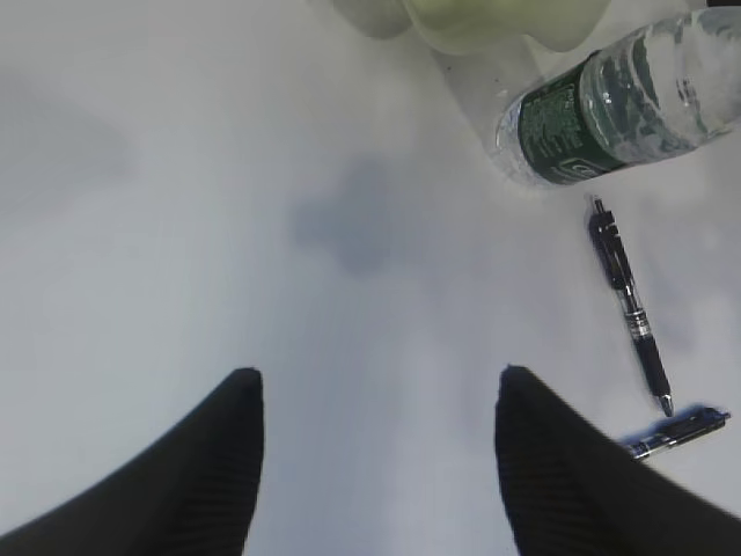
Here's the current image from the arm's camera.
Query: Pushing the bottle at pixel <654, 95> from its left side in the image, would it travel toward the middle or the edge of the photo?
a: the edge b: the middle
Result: a
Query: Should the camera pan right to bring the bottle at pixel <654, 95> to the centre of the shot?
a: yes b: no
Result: a
